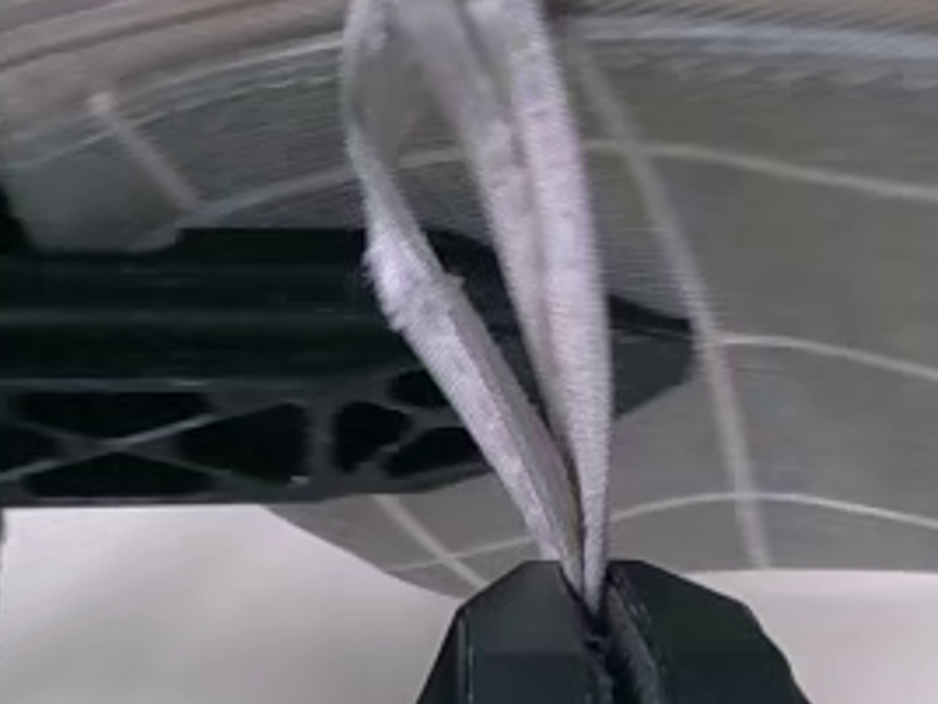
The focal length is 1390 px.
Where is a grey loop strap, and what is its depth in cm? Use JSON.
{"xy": [442, 26], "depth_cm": 9.0}
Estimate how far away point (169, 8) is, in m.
0.103
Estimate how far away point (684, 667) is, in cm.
7.6
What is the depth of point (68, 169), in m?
0.119
